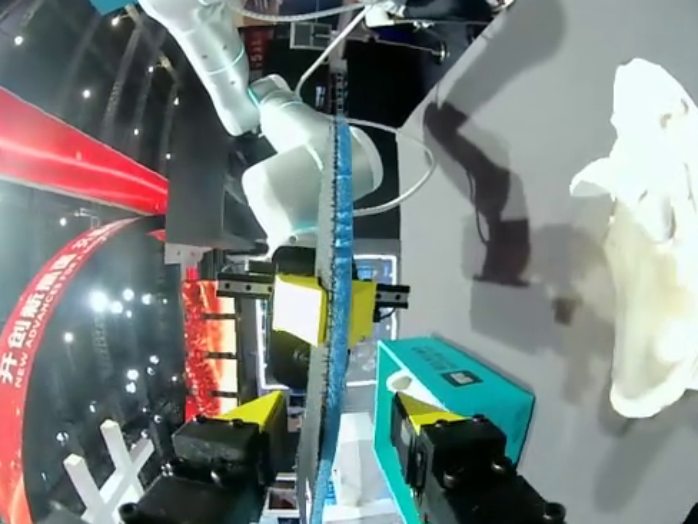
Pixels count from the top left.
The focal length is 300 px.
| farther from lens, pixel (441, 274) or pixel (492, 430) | pixel (441, 274) |
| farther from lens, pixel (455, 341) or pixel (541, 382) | pixel (455, 341) |
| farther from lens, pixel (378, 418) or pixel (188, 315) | pixel (188, 315) |
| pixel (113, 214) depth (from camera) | 385.2 cm |
